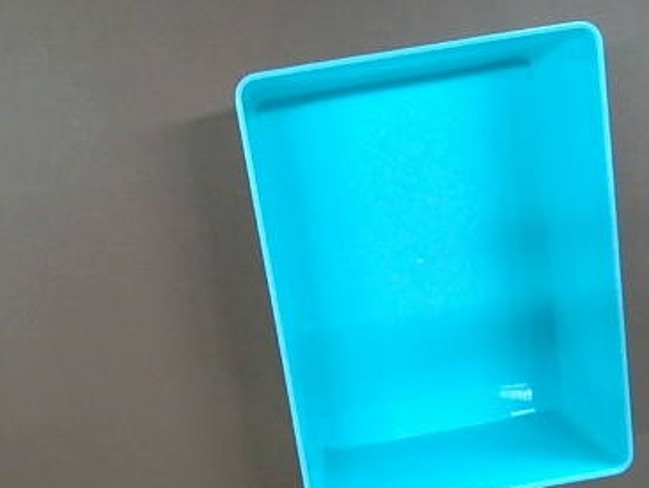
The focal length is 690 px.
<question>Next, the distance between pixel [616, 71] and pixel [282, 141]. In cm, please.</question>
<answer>Close to 27 cm.</answer>
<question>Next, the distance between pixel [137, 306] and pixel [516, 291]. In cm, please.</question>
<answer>Close to 31 cm.</answer>
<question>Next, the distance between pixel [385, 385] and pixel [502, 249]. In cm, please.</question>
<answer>Close to 15 cm.</answer>
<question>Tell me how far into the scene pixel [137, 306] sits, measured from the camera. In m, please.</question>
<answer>Depth: 0.54 m.</answer>
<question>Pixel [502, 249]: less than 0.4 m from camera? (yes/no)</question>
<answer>No</answer>
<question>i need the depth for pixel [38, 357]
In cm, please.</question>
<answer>About 54 cm.</answer>
